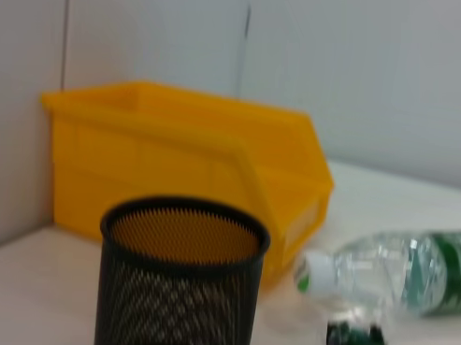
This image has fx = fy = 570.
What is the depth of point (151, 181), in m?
0.425
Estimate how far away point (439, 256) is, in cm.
40.0
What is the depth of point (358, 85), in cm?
79.1
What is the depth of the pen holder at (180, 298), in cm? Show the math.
Actual size ≈ 7.4 cm
Edges: (99, 282), (257, 291)
Apparent size = √((257 - 99)² + (291 - 282)²) = 158 px
Distance = focal length × actual size / apparent size = 570 × 7.4 / 158 = 26.7 cm
